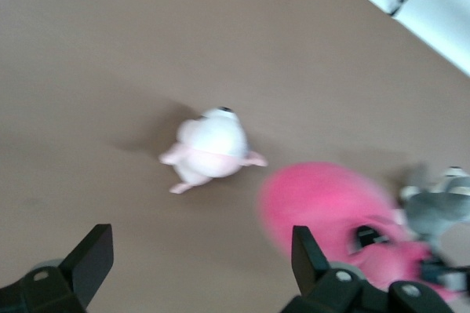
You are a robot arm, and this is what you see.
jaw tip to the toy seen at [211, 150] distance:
28.5 centimetres
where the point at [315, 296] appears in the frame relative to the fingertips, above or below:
below
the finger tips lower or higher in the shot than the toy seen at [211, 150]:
lower
